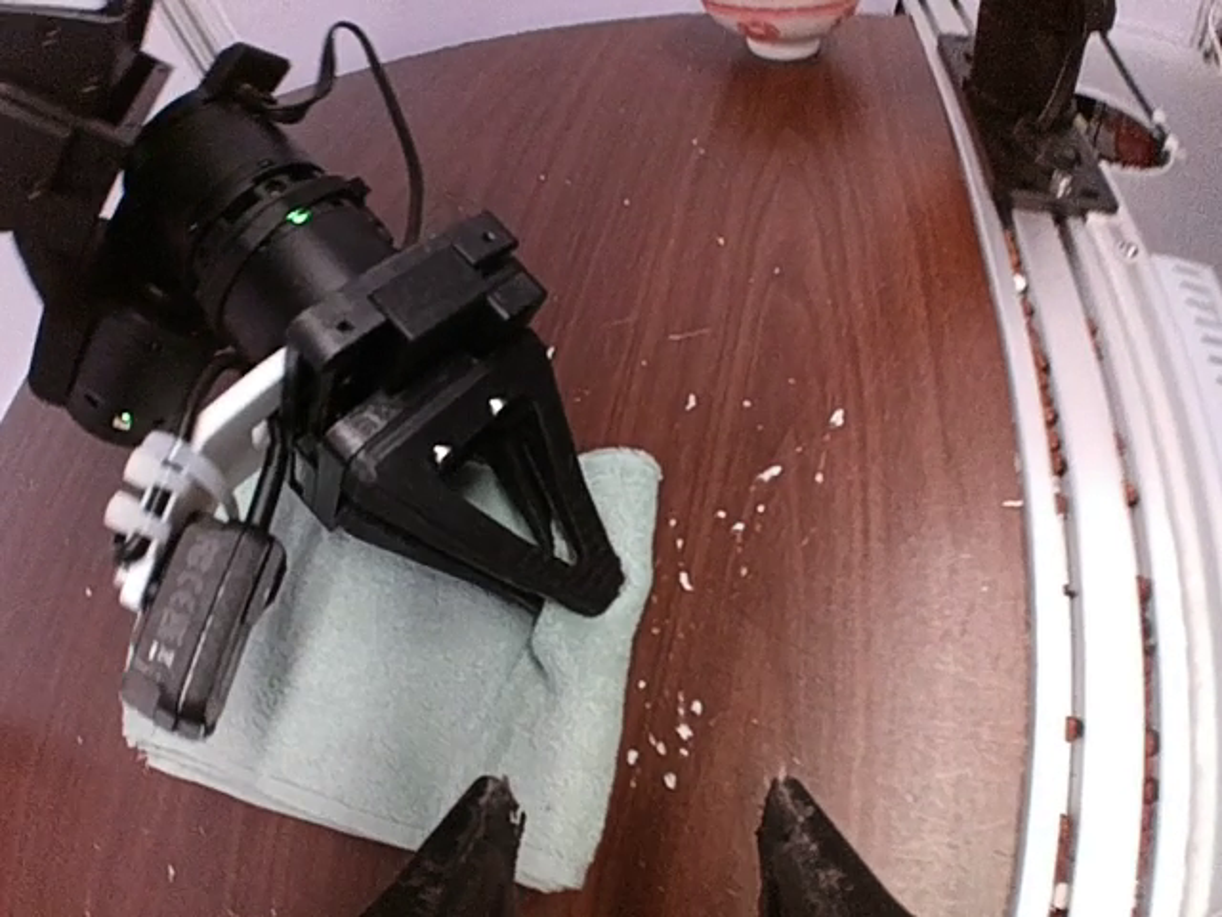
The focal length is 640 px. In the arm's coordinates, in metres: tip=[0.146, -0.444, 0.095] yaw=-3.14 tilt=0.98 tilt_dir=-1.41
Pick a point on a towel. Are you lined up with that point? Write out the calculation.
Towel: pixel (392, 686)
Where the gripper would land if lowered straight down: (701, 816)
Error right in the image ≈ -0.098 m
Error up in the image ≈ 0.037 m
Image right, in the arm's axes = (cos(yaw), sin(yaw)) = (cos(-3.14), sin(-3.14)) = (-1.000, -0.002)
Image up, in the arm's axes = (-sin(yaw), cos(yaw)) = (0.002, -1.000)
Move = error right × image right + error up × image up = -0.098 × (-1.000, -0.002) + 0.037 × (0.002, -1.000) = (0.098, -0.037) m
Target = tip + move = (0.146, -0.444) + (0.098, -0.037) = (0.244, -0.481) m
Length of the move = √(0.098² + (-0.037)²) = 0.105 m
Lined up (within 0.02 m)? 0.105 ≥ 0.02, so no
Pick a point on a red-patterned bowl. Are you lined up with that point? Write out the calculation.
Red-patterned bowl: pixel (783, 29)
Where the gripper would land if lowered straight down: (701, 816)
Error right in the image ≈ 0.082 m
Error up in the image ≈ 0.391 m
Image right, in the arm's axes = (cos(yaw), sin(yaw)) = (cos(-3.14), sin(-3.14)) = (-1.000, -0.002)
Image up, in the arm's axes = (-sin(yaw), cos(yaw)) = (0.002, -1.000)
Move = error right × image right + error up × image up = 0.082 × (-1.000, -0.002) + 0.391 × (0.002, -1.000) = (-0.081, -0.391) m
Target = tip + move = (0.146, -0.444) + (-0.081, -0.391) = (0.065, -0.835) m
Length of the move = √((-0.081)² + (-0.391)²) = 0.399 m
Lined up (within 0.02 m)? 0.399 ≥ 0.02, so no
